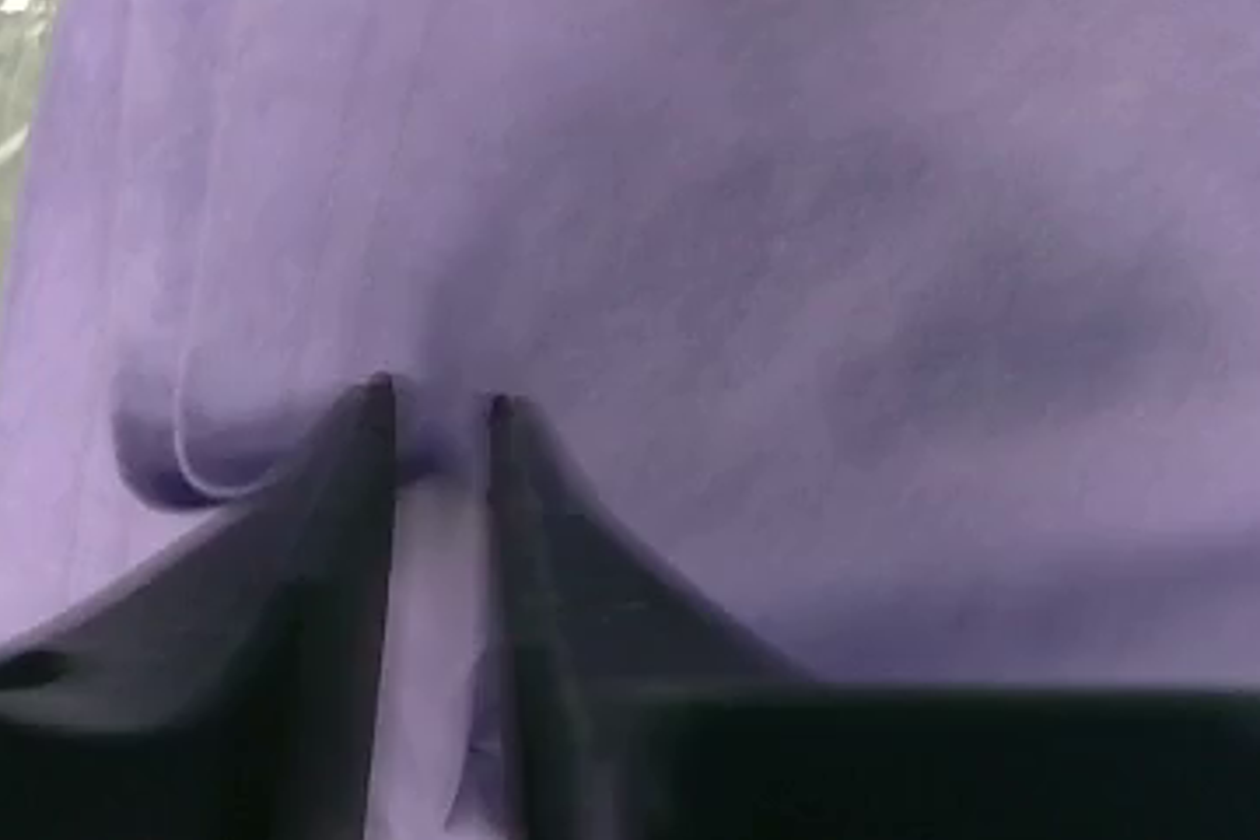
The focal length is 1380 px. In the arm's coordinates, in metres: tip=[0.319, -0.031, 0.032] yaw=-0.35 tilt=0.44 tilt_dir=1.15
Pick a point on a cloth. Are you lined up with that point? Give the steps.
Cloth: pixel (1041, 292)
Where the gripper would land: (443, 347)
Offset right in the picture: about 0.070 m
Offset up in the picture: about 0.009 m
Picture right, in the arm's axes = (cos(yaw), sin(yaw)) = (cos(-0.35), sin(-0.35)) = (0.939, -0.343)
Picture up, in the arm's axes = (-sin(yaw), cos(yaw)) = (0.343, 0.939)
Move = offset right * picture right + offset up * picture up = 0.070 * (0.939, -0.343) + 0.009 * (0.343, 0.939) = (0.069, -0.016) m
New position = tip + move = (0.319, -0.031) + (0.069, -0.016) = (0.388, -0.047) m
Length of the move = sqrt(0.069^2 + (-0.016)^2) = 0.071 m
Lined up (within 0.02 m)? 0.071 >= 0.02, so no
